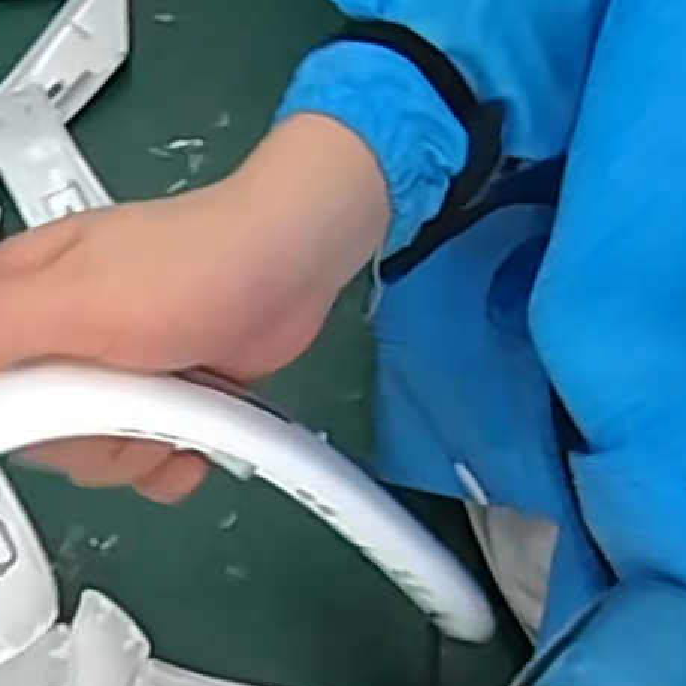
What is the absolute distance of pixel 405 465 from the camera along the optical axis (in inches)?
20.97

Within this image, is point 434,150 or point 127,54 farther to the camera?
point 127,54

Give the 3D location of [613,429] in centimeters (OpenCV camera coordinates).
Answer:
(7.7, 2.4, 33.7)

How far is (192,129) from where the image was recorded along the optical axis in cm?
66.5

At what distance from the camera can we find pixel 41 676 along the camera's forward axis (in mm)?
548

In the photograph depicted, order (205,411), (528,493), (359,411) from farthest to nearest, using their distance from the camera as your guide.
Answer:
(359,411), (528,493), (205,411)

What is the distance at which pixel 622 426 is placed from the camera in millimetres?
334

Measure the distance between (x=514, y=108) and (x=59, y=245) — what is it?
140 mm

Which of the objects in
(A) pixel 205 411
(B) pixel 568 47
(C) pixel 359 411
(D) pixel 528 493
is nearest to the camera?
(A) pixel 205 411

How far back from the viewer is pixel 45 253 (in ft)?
0.954

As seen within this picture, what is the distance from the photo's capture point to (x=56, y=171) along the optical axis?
64.0 centimetres

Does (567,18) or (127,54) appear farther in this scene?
(127,54)

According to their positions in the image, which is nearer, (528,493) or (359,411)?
(528,493)

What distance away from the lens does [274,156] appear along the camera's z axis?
311mm

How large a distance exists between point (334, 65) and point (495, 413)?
0.200m

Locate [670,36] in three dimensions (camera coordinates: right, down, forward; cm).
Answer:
(7.9, -7.5, 27.6)

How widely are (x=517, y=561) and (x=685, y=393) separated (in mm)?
170

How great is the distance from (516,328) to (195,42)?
32.3 centimetres

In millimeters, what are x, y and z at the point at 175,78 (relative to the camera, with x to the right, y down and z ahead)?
(-102, -162, 678)

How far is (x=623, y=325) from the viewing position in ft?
1.063

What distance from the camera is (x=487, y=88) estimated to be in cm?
33.1

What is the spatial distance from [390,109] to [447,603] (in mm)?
145

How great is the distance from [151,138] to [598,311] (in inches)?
15.69
